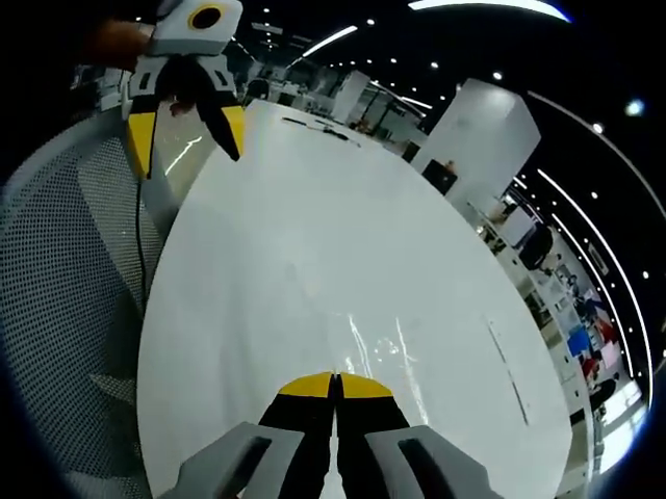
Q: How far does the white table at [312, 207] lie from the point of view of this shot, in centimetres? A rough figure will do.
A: approximately 36 centimeters
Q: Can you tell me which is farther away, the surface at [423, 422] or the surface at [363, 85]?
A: the surface at [363, 85]
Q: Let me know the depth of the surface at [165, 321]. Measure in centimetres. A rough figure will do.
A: approximately 15 centimeters
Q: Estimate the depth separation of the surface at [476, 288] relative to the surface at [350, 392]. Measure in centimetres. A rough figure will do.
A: approximately 37 centimeters
